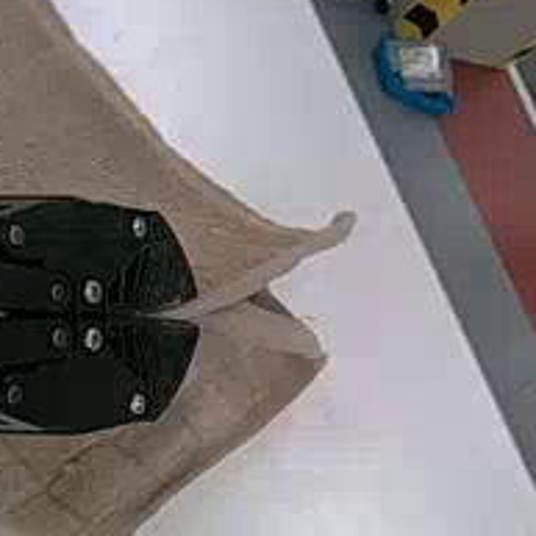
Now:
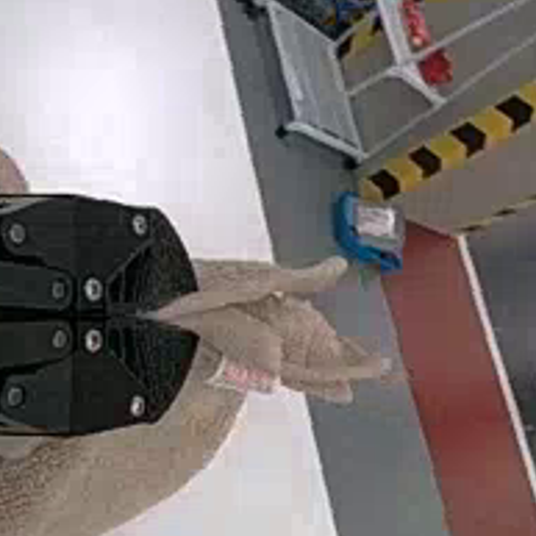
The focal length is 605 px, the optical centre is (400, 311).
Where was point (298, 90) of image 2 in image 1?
out of view
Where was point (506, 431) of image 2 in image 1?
out of view
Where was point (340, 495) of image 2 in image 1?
hidden
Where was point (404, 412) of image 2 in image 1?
[483, 252]
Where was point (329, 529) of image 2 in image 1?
[437, 292]
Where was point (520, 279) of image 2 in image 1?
out of view
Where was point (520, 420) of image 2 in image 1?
out of view
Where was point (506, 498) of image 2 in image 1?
out of view
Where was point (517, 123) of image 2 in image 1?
out of view
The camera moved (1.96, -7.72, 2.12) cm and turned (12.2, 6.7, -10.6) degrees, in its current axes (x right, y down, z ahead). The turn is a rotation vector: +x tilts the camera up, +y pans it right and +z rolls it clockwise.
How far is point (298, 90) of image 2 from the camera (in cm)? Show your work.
In image 1: out of view, so can't triangulate
Depth ≈ 215.9 cm
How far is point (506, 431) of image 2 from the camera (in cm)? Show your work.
In image 1: out of view, so can't triangulate
Depth ≈ 284.2 cm
